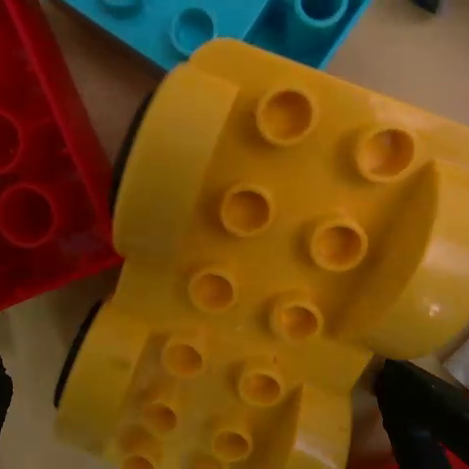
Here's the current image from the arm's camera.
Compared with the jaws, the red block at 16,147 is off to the left.
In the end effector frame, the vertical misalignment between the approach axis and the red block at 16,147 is 5.5 cm up.
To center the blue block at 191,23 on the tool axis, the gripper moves 0.0 cm to the left and 7.8 cm up.
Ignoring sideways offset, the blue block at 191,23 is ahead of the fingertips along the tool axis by 1.2 cm.
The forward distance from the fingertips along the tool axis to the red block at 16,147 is 1.0 cm.
